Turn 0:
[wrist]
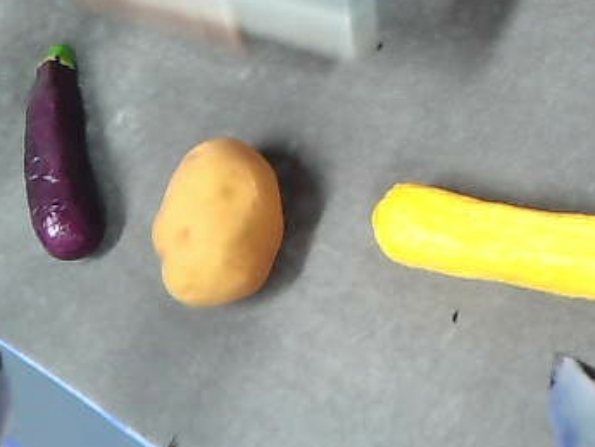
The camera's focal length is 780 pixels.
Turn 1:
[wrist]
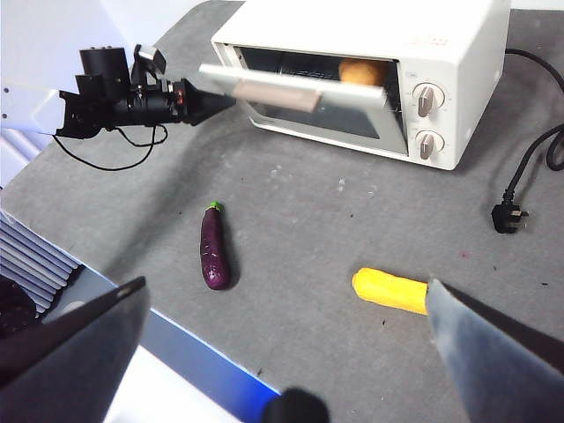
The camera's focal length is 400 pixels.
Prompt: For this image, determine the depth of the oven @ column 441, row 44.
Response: 42.4 cm

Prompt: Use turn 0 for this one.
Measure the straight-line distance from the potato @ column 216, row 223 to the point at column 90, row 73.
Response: 20.8 cm

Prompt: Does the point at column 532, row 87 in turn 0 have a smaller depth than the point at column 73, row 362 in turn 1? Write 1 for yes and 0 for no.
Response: 0

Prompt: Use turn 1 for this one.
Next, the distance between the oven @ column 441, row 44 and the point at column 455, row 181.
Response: 20.6 cm

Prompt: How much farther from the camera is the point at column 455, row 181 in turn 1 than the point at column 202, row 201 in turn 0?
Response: 17.8 cm

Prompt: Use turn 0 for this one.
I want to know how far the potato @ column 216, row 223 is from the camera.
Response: 37.8 cm

